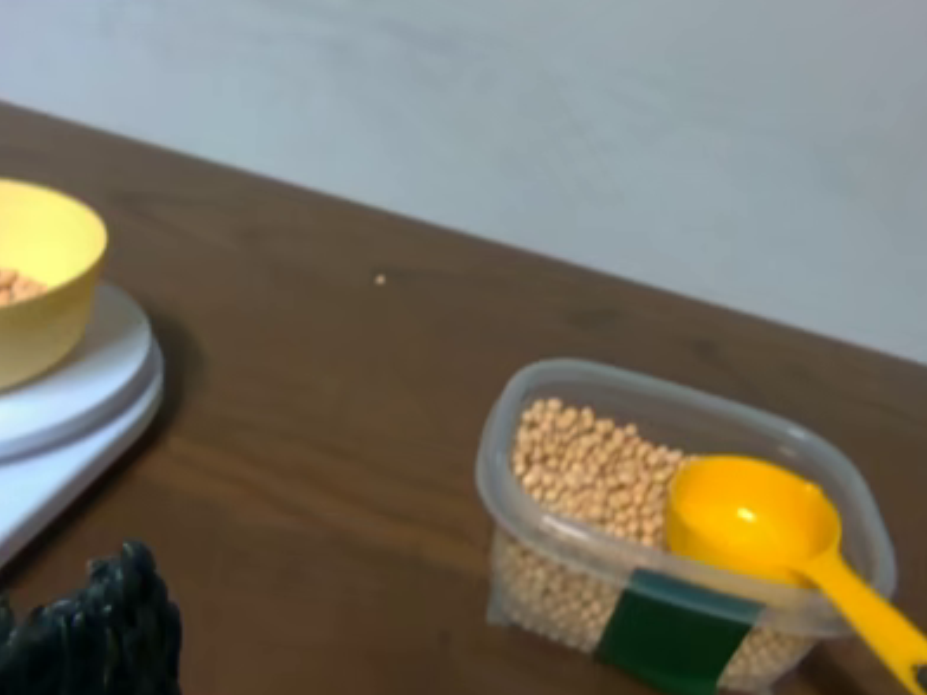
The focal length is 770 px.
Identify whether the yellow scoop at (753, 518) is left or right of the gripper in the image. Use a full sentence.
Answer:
The yellow scoop at (753, 518) is positioned to the gripper's right.
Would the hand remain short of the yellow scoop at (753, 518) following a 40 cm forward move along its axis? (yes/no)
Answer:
No
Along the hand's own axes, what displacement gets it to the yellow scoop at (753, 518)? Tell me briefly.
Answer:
You'd move 8.6 cm right, 12.2 cm down and 17.2 cm forward.
